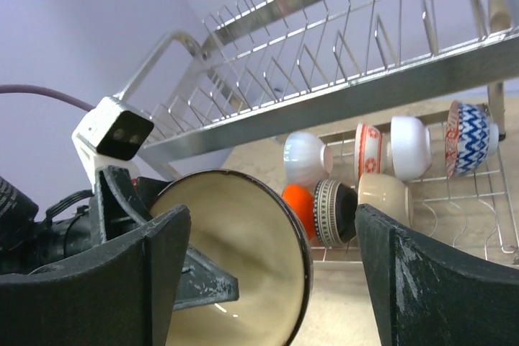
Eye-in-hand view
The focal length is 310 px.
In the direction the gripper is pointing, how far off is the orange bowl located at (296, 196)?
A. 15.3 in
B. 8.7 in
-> B
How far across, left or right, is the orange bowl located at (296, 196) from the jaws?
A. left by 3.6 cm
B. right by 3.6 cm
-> B
